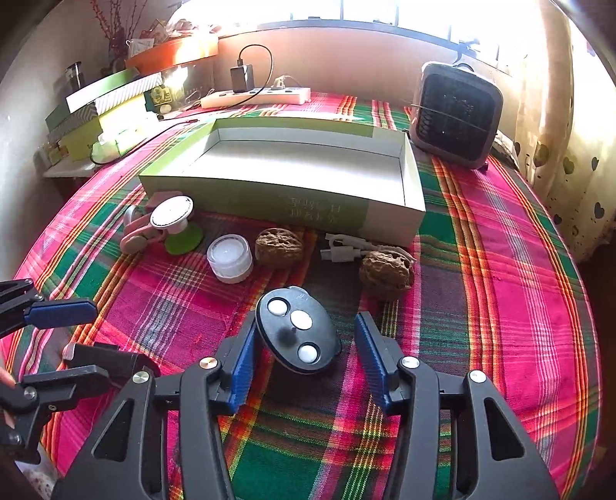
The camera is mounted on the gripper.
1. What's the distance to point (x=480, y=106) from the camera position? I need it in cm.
17.9
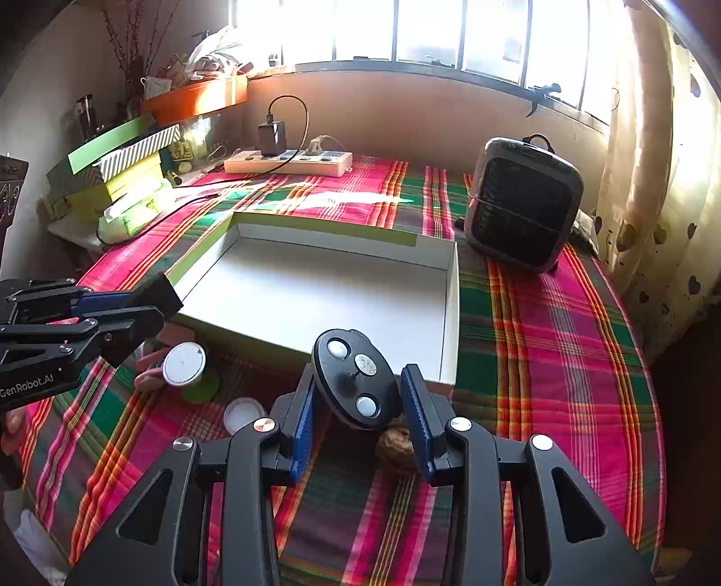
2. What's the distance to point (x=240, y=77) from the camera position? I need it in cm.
44.8
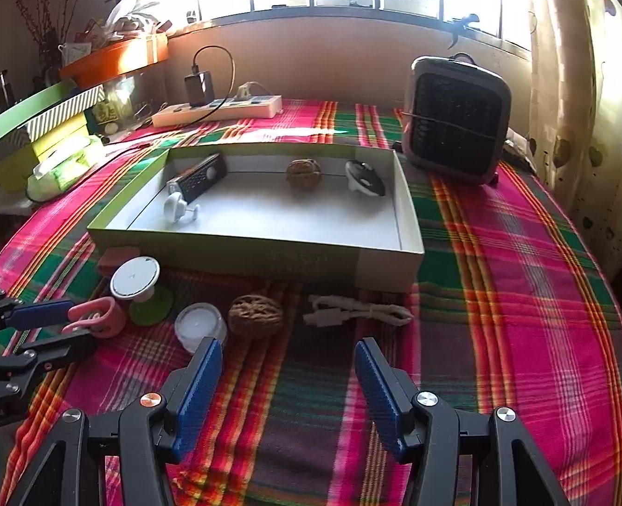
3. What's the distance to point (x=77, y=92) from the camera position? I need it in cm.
41.8
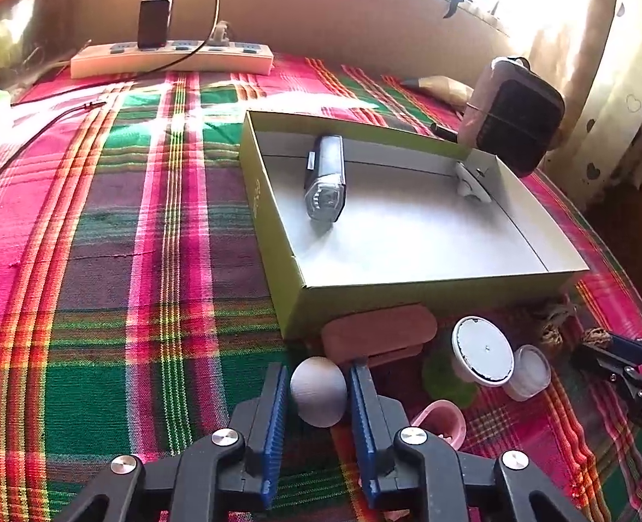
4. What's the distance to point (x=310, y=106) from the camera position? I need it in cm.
32.0
